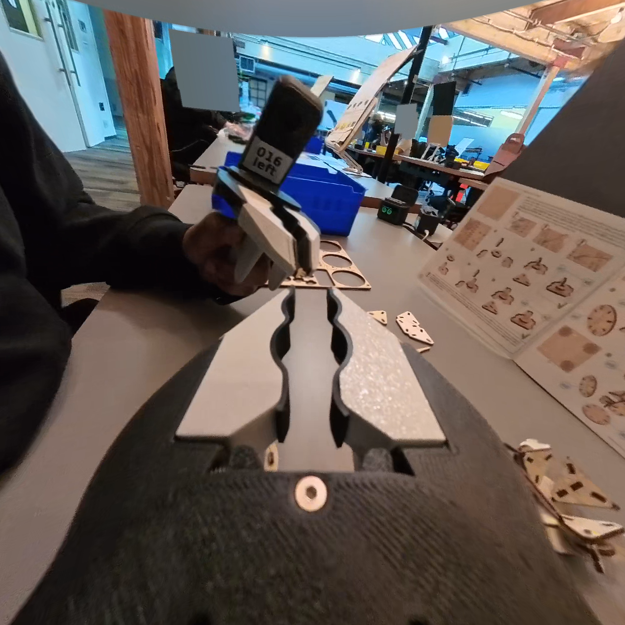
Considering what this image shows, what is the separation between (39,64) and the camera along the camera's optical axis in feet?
10.233

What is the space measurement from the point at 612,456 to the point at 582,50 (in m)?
7.884

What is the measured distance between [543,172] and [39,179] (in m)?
0.582

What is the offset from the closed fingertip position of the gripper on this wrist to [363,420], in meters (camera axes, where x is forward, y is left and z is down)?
(-0.085, -0.013, 0.042)

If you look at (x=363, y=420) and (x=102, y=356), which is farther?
(x=102, y=356)

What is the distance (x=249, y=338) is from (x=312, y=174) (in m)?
0.688

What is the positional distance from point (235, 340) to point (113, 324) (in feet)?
0.747

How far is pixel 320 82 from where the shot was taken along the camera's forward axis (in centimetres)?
213.2

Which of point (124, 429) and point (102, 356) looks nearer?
point (124, 429)

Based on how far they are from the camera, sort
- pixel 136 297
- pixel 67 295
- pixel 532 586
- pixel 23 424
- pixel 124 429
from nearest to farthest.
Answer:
1. pixel 532 586
2. pixel 124 429
3. pixel 23 424
4. pixel 136 297
5. pixel 67 295

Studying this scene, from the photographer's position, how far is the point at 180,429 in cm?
6.5

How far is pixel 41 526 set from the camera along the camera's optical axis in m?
0.132

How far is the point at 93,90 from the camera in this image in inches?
168.19

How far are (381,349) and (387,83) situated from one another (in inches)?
54.25

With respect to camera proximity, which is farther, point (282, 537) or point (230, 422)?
point (230, 422)

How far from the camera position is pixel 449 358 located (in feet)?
0.979

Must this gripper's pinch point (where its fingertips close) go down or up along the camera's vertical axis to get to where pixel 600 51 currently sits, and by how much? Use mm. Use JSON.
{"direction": "up", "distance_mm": 4516}

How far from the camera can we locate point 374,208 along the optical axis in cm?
87.9

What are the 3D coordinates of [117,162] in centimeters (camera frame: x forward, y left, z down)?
(370.5, 276.2, -211.8)

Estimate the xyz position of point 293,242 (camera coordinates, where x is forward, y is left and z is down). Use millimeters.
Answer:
(160, 12, -43)

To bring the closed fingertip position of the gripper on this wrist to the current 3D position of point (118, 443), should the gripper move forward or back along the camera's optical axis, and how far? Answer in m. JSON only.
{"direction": "back", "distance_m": 0.091}

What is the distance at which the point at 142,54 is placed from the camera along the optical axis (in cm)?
134.9

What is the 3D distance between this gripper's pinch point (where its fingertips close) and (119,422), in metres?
0.163

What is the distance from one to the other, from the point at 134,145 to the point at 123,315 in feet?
6.066

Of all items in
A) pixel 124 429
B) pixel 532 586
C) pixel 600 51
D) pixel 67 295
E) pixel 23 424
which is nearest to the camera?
pixel 532 586

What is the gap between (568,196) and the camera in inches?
12.79

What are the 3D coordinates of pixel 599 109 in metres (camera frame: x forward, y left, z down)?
(0.328, -0.360, -0.254)
